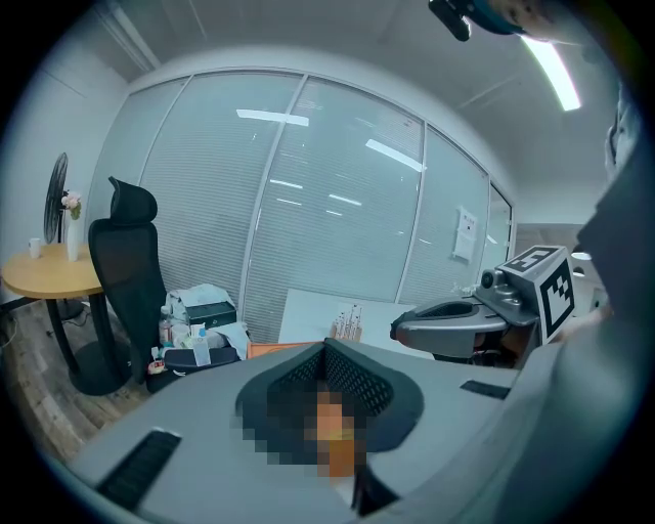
Q: Tell me the distance between the camera and the surface at <451, 279>. Say it as you would aloud.
A: One thousand two hundred twenty-five millimetres
Q: Of the two, the surface at <452, 305> and the surface at <222, 266>, which one is farther back?
A: The surface at <222, 266>
Q: What's the distance to the surface at <214, 151> from the camera position? Say it as you would aloud.
A: Seven hundred fifty-nine millimetres
Q: Depth check: which is nearer the camera, the surface at <358, 354> or the surface at <457, 351>?
A: The surface at <358, 354>
